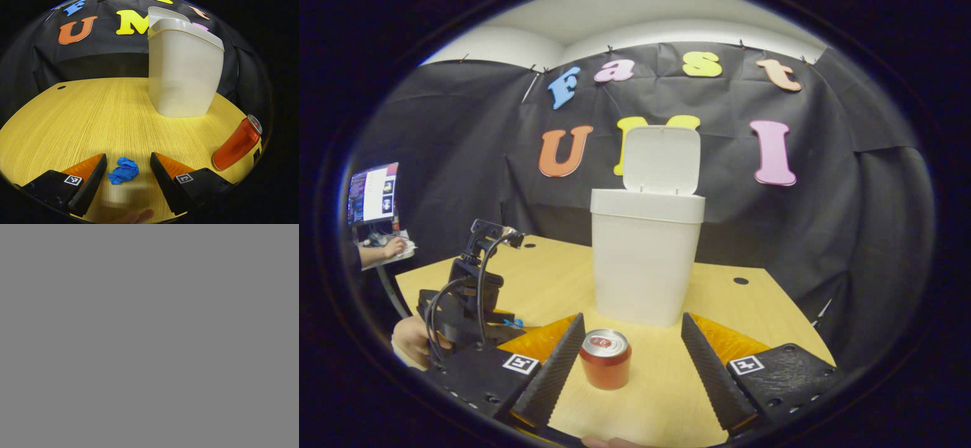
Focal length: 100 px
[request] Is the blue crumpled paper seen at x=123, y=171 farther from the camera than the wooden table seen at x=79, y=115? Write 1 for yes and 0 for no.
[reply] 0
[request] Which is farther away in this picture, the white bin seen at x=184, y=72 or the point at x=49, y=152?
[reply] The more distant is the white bin seen at x=184, y=72.
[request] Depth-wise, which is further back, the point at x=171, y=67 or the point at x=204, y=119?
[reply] The point at x=204, y=119, it's more distant.
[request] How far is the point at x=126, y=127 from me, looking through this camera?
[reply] 200mm, roughly.
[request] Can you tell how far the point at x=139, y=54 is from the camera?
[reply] 476mm or so.
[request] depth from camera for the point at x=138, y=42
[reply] 433mm or so.
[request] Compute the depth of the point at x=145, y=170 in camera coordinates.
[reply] Maybe 126mm.
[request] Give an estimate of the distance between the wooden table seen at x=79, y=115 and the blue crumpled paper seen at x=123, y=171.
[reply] About 193mm.
